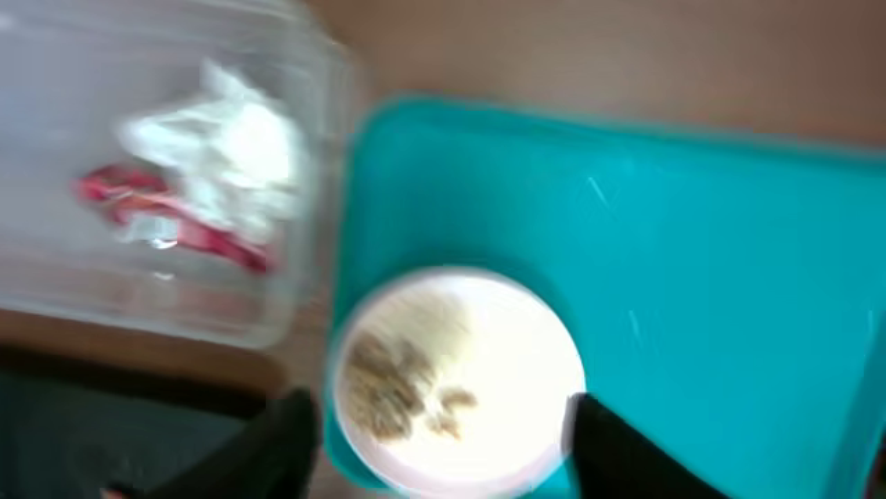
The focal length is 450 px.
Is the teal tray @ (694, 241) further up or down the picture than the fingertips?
Up
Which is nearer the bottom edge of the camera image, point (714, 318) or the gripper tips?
The gripper tips
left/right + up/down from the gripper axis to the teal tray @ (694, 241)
Right: 18.2 centimeters and down: 6.5 centimeters
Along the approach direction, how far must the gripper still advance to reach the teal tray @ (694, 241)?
22.4 centimeters
